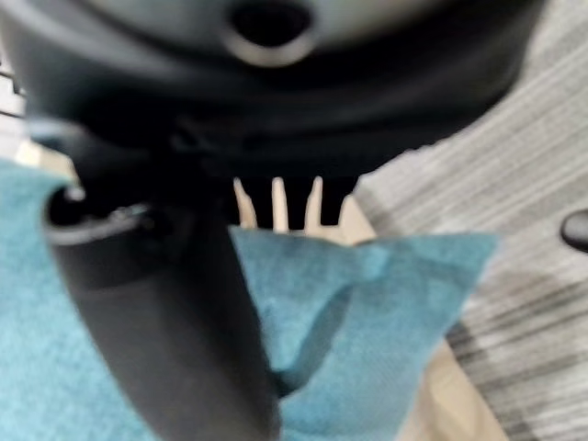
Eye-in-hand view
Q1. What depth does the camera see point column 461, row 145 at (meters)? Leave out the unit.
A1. 0.544

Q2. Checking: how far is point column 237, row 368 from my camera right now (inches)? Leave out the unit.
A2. 2.9

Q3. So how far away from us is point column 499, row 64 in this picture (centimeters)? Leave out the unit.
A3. 5.2

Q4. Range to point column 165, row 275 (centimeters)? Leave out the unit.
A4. 5.9

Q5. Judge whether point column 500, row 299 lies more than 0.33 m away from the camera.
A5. yes

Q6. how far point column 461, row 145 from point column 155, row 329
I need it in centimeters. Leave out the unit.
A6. 63.0

